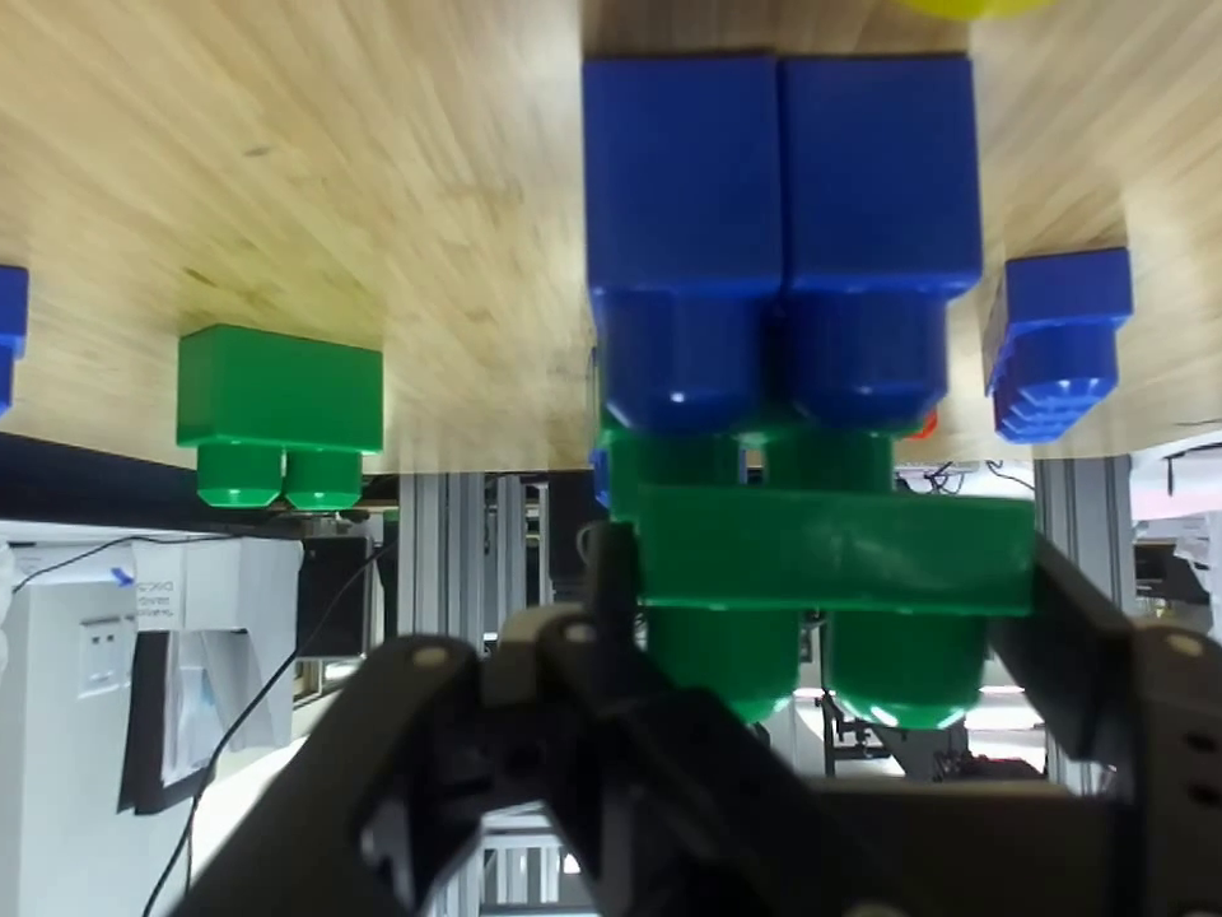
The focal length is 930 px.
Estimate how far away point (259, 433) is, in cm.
30.7
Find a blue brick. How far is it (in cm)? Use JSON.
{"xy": [684, 150], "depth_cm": 14.4}
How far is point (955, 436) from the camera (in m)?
0.611
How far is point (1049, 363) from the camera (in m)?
0.254
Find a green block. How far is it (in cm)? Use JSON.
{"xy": [276, 390], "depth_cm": 31.2}
